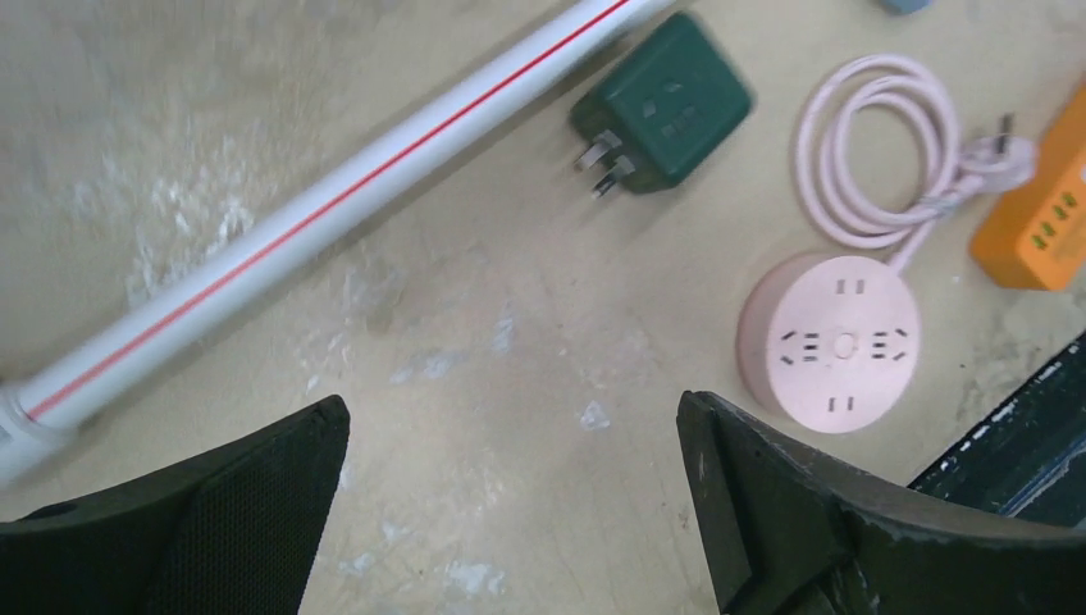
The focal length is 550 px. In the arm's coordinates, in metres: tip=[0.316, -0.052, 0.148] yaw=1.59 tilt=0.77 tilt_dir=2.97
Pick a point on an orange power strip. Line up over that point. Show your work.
Orange power strip: pixel (1027, 249)
Where the gripper would land: (481, 334)
Gap right in the image: about 0.320 m
Gap up in the image: about 0.050 m
Image right, in the arm's axes = (cos(yaw), sin(yaw)) = (cos(1.59), sin(1.59)) = (-0.019, 1.000)
Image up, in the arm's axes = (-sin(yaw), cos(yaw)) = (-1.000, -0.019)
Move = gap right * image right + gap up * image up = 0.320 * (-0.019, 1.000) + 0.050 * (-1.000, -0.019) = (-0.056, 0.319) m
Target = tip + move = (0.316, -0.052) + (-0.056, 0.319) = (0.260, 0.267) m
Length of the move = sqrt((-0.056)^2 + 0.319^2) = 0.324 m
Lined up to begin with (within 0.02 m)? 0.324 >= 0.02, so no
